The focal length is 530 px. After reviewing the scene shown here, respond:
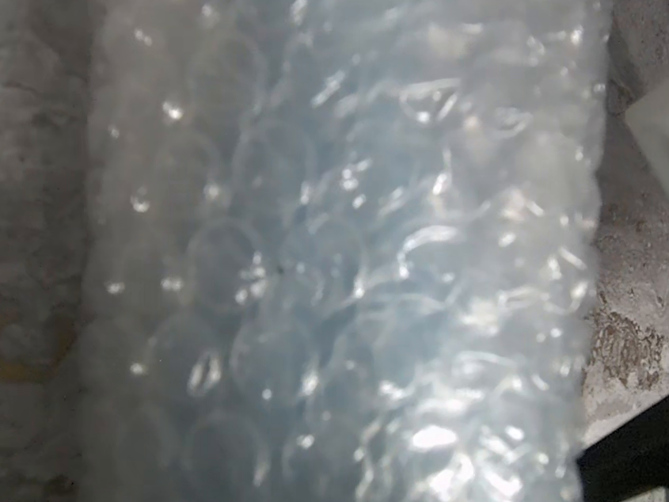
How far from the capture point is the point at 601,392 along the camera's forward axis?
0.670ft

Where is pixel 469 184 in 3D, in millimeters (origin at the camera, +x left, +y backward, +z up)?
(-15, -62, 7)

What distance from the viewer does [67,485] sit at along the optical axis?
0.09m

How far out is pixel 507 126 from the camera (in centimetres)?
6.4

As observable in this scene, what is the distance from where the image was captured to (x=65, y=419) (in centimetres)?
8.9

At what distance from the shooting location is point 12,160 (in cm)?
8.8

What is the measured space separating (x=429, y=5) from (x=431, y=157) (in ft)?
0.05

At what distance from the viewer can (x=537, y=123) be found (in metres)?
0.07

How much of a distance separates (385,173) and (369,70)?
10 millimetres

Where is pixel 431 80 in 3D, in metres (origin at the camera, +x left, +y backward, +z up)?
(-0.011, -0.061, 0.017)

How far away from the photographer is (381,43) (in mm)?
60

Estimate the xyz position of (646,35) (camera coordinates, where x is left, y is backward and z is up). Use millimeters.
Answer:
(-138, -243, 88)

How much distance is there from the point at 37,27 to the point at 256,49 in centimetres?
5.3

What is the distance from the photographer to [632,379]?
221 millimetres

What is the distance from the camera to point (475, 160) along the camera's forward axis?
6.2 cm
